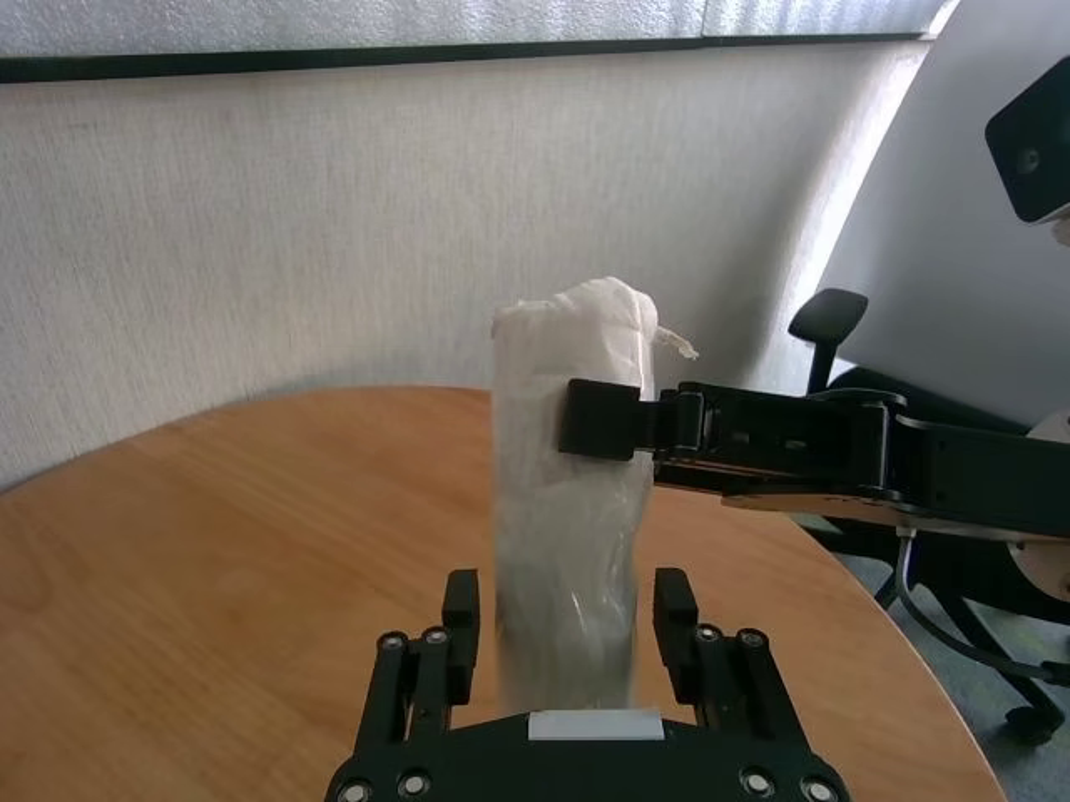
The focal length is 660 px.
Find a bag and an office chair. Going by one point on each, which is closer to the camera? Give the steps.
Bag: pixel (569, 503), depth ≈ 15.7 cm
Office chair: pixel (836, 319), depth ≈ 103.7 cm
Compare the depths: 15.7 < 103.7
Answer: bag
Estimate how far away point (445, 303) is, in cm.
64.3
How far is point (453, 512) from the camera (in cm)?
43.0
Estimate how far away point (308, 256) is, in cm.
51.7
